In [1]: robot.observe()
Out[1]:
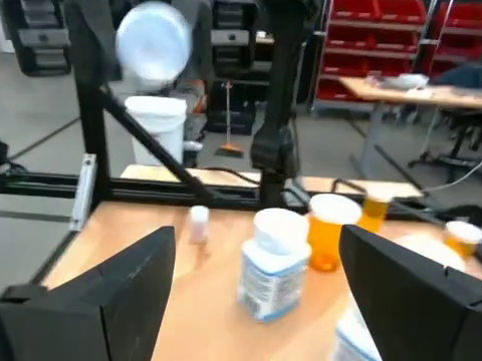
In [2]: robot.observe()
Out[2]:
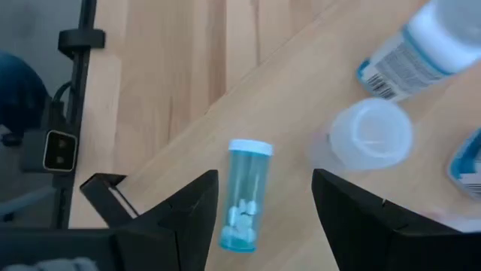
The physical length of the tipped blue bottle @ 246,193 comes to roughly 2.4 in.
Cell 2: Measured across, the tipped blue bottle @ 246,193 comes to 0.8 in.
